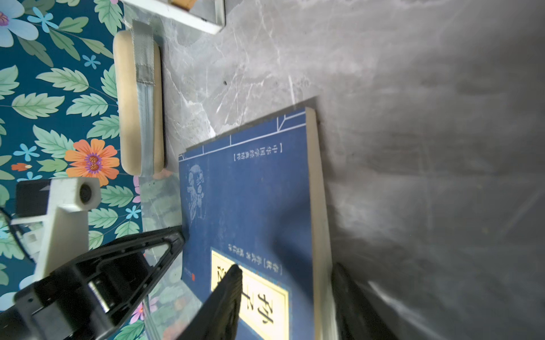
how far to strafe and how far to raise or lower to aim at the navy top book seen at (254, 213)
Shift 0.7 inches to the left and 0.4 inches up.
Quick one: fingertip distance to the beige oblong case seen at (123, 51)?
The gap is 11.7 inches.
What's the along-axis gap between the gripper tips and the navy top book seen at (254, 213)?
1.2 inches or so.
